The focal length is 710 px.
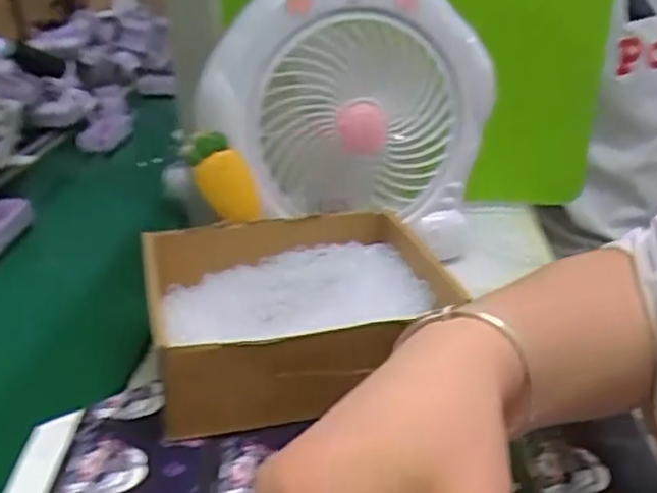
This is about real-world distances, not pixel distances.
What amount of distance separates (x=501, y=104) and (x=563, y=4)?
11.5cm

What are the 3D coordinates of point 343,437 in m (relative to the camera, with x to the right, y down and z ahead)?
(0.005, 0.061, 0.228)

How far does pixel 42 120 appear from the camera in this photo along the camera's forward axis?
99.6 cm

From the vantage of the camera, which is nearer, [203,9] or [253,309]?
[253,309]

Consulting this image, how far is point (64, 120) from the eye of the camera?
101.3 centimetres

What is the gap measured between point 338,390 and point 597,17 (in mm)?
499

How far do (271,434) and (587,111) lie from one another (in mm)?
501

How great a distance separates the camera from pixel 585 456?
43.7 centimetres

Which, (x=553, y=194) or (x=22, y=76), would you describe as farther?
(x=22, y=76)

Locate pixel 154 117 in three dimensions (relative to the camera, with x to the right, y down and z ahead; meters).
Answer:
(-0.308, -0.228, 1.241)

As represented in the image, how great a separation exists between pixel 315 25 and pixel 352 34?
3.7 cm

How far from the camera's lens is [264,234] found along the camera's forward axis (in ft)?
1.902

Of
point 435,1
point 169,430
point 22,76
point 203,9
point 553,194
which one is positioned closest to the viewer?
point 169,430

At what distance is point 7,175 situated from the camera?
0.882m

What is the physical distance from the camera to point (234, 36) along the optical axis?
52.5 centimetres

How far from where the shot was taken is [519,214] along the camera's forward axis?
76.4cm

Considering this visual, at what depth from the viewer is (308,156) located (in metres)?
0.614

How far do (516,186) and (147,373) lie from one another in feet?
1.398

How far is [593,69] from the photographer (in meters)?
0.753

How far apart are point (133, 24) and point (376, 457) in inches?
50.56

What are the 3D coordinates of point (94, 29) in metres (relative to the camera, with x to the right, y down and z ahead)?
(-0.439, -0.408, 1.307)

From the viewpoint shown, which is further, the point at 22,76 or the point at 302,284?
the point at 22,76

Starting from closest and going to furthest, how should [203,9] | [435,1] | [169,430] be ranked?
[169,430], [435,1], [203,9]
